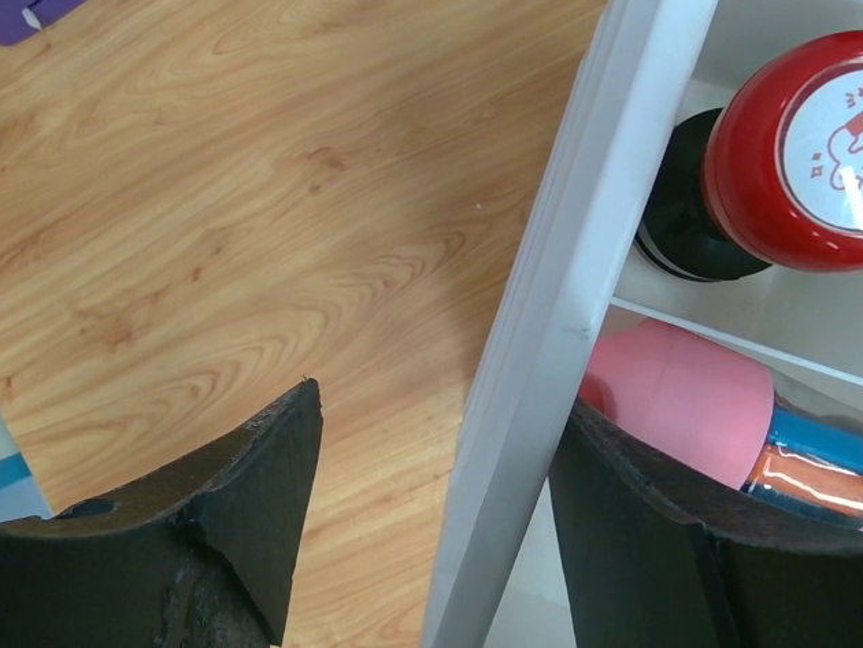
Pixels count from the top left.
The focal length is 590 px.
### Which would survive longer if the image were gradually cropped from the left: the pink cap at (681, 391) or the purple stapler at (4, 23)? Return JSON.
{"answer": "the pink cap"}

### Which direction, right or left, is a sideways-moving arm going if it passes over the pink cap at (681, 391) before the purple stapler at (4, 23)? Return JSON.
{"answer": "left"}

